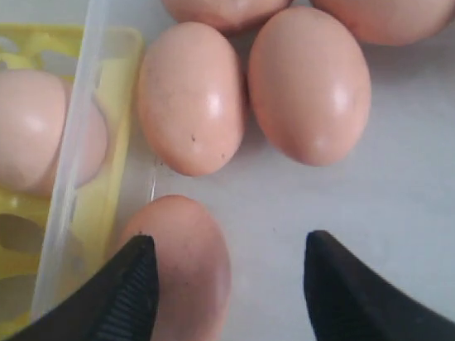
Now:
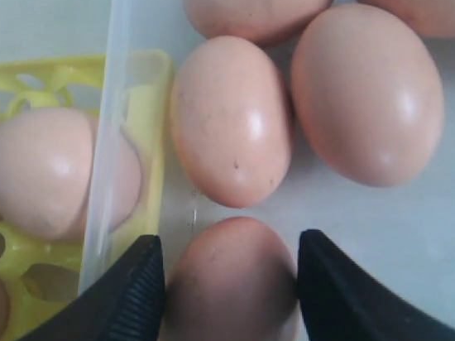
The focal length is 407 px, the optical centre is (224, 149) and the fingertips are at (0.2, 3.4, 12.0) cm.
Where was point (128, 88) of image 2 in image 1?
[102, 60]
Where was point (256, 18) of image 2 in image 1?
[223, 10]
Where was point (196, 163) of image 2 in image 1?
[158, 132]
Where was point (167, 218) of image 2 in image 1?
[127, 182]
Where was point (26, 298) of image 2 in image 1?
out of view
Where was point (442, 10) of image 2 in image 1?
[378, 22]
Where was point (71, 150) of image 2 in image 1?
[45, 111]
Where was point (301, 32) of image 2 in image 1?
[261, 27]
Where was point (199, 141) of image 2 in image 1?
[162, 113]
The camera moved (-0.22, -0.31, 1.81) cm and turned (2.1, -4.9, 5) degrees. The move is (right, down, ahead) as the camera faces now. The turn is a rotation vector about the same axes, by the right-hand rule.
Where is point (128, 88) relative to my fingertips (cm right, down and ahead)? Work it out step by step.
In image 1: (102, 60)
Lens distortion: small
With the camera's turn undone = (102, 60) rotated by (-2.1, 4.9, -5) degrees = (133, 86)
Parallax in x = 133 − 128 = 5 px, too small to triangulate
Depth ≈ 13.4 cm
Right of the camera = (x − centre x) × depth ÷ focal length = (128 − 224) × 13.4 ÷ 407 = -3.2 cm
Down from the camera = (y − centre y) × depth ÷ focal length = (88 − 149) × 13.4 ÷ 407 = -2.0 cm
From the fingertips = (right, down, depth) − fingertips = (-3.2, -2.0, 13.4) − (0.2, 3.4, 12.0) = (-3.4, -5.4, 1.4) cm
Between the fingers? no
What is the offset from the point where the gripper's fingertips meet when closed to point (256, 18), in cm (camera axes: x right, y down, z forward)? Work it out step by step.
In image 1: (223, 10)
Lens distortion: small
With the camera's turn undone = (223, 10) rotated by (-2.1, 4.9, -5) degrees = (246, 25)
Parallax in x = 246 − 256 = -10 px
Pixels from centre = 246 − 224 = 22 px
Depth = (focal length × move right − pixels from centre × move ahead) ÷ parallax = (407 × (-0.22) − 22 × 1.81) ÷ (-10) = (-89.54 − 39.82) ÷ (-10) = -129.36 ÷ (-10) = 12.9 cm
Right of the camera = (x − centre x) × depth ÷ focal length = (256 − 224) × 12.9 ÷ 407 = 1.0 cm
Down from the camera = (y − centre y) × depth ÷ focal length = (18 − 149) × 12.9 ÷ 407 = -4.2 cm
From the fingertips = (right, down, depth) − fingertips = (1.0, -4.2, 12.9) − (0.2, 3.4, 12.0) = (0.8, -7.6, 0.9) cm
Between the fingers? no
